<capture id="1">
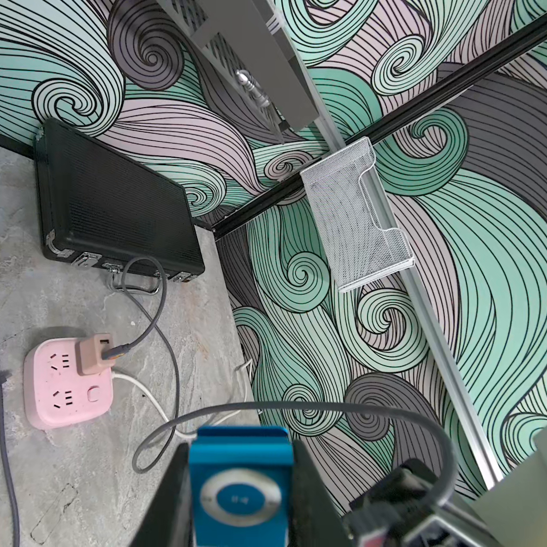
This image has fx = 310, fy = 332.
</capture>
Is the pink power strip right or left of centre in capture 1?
Left
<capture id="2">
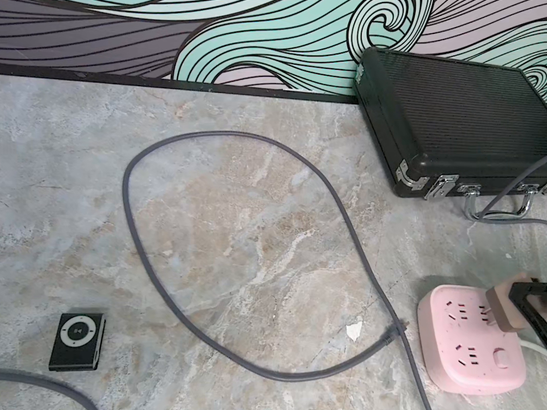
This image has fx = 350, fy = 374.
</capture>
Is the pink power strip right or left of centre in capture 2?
Right
